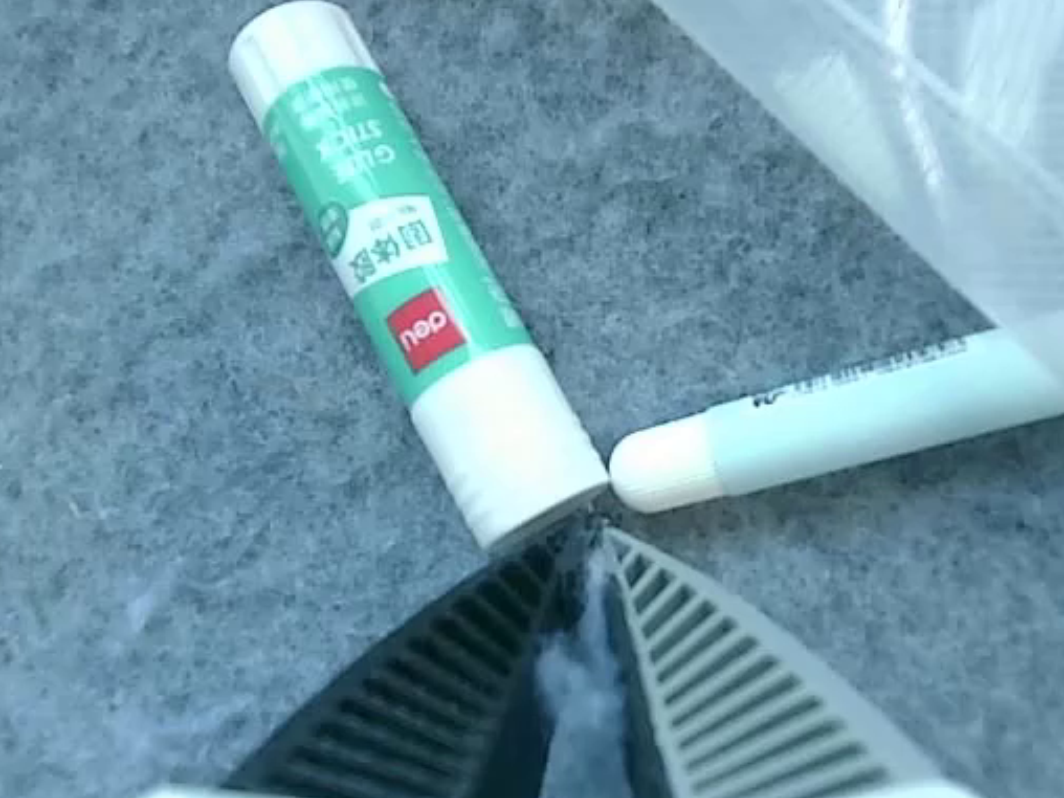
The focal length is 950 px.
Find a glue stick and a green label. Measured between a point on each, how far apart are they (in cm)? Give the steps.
Glue stick: pixel (499, 426), depth ~ 12.2 cm
Green label: pixel (428, 298), depth ~ 12.3 cm
Offset in the image plane ~ 1.9 cm
Depth offset = 12.3 - 12.2 = 0.1 cm
Straight-line distance = sqrt(offset in the image plane**2 + depth offset**2) = sqrt(1.9**2 + 0.1**2) = 1.9 cm
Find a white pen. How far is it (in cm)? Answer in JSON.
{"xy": [960, 388], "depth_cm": 11.1}
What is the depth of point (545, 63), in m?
0.14
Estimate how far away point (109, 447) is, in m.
0.16
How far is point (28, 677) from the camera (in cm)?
16.2
